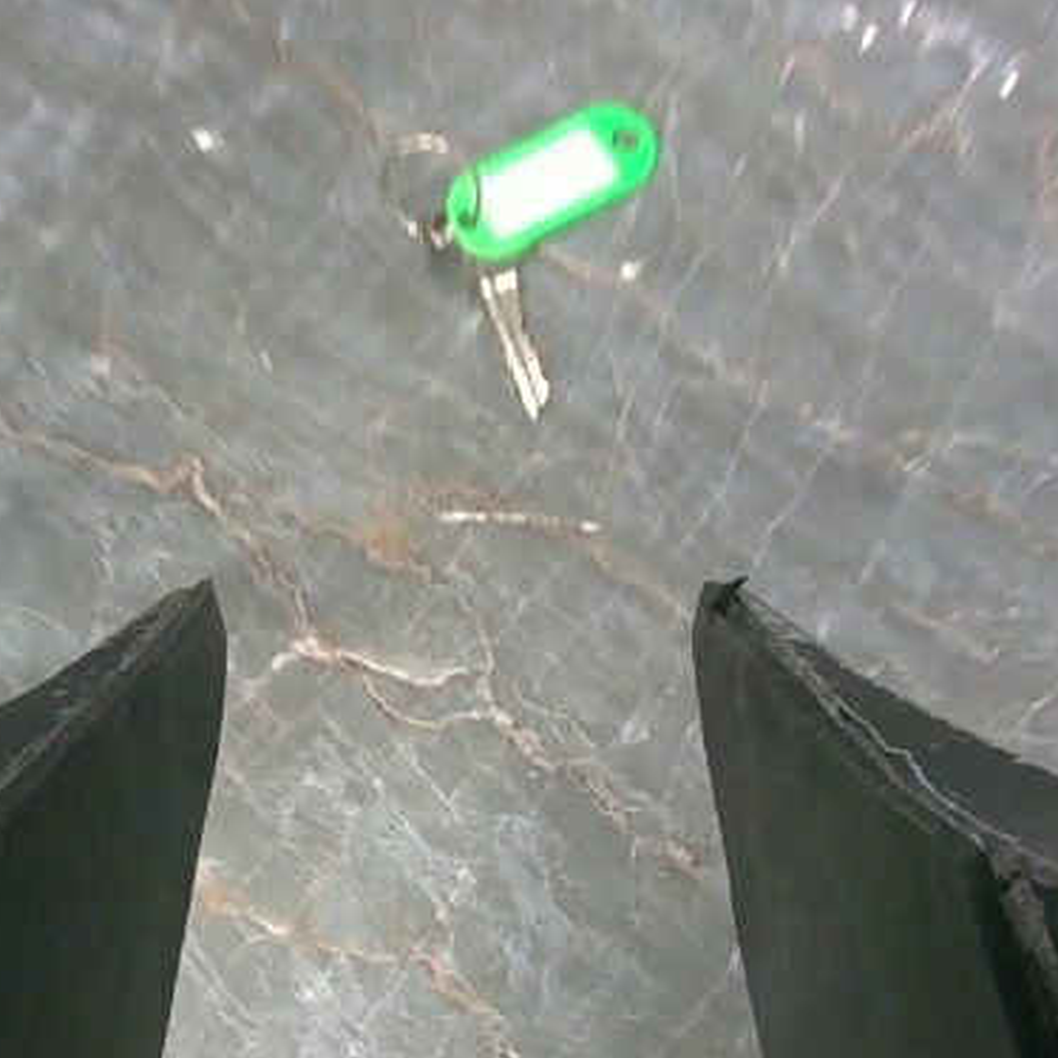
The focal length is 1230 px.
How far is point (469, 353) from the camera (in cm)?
26.4
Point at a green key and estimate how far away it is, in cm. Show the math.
Location: (571, 171)
Opposite edges: (452, 239), (649, 121)
Size in pixels = sqrt((649 - 452)^2 + (239 - 121)^2) = 230 px
Physical size ≈ 5.1 cm
Distance = focal length * physical size / size in pixels = 1230 * 5.1 / 230 = 27.3 cm
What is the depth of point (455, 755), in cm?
24.4
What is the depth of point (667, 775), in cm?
23.7
